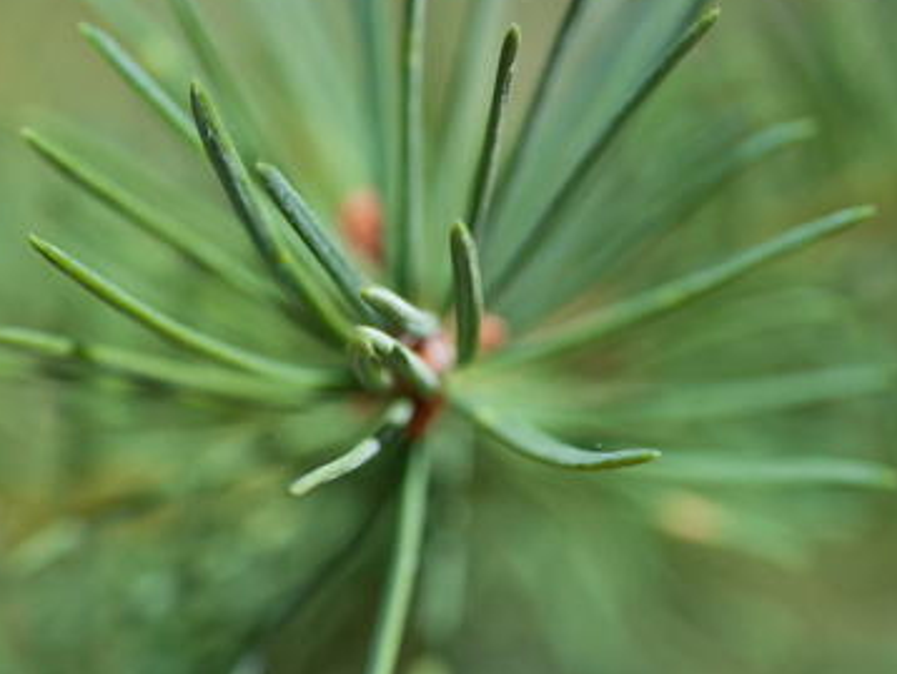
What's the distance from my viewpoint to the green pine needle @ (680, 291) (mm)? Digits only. 89
